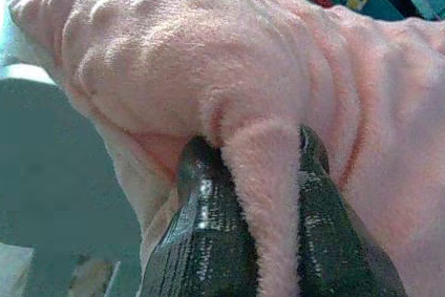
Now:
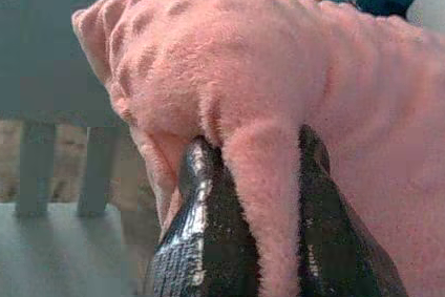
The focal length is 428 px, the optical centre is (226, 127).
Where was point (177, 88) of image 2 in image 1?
moved
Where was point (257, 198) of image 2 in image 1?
moved
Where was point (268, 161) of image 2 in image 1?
moved
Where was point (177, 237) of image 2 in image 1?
on the gripper
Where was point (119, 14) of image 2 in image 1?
moved
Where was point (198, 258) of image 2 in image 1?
on the gripper
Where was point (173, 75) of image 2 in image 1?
moved
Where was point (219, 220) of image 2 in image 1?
on the gripper
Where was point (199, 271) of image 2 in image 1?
on the gripper
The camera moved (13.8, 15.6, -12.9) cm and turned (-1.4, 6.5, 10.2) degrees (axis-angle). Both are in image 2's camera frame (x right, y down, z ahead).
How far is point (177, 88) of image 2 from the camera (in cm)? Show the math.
In image 1: it moved, so can't triangulate
Depth ≈ 8.6 cm
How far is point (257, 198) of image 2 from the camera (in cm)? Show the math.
In image 1: it moved, so can't triangulate
Depth ≈ 6.4 cm
